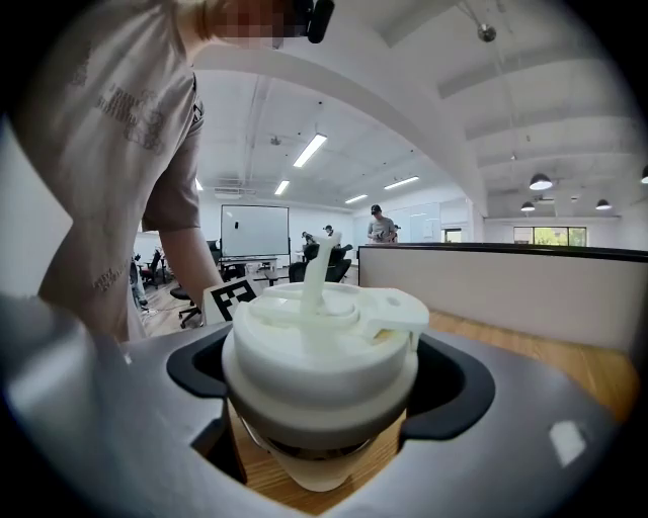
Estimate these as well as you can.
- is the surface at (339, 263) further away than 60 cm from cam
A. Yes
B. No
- A
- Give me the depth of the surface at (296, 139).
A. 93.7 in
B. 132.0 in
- B
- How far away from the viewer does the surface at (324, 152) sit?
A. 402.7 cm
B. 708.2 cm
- A
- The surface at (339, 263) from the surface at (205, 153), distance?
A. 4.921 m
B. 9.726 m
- A
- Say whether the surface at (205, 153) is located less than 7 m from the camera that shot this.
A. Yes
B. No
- A
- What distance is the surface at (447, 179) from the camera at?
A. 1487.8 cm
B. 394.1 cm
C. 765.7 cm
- B
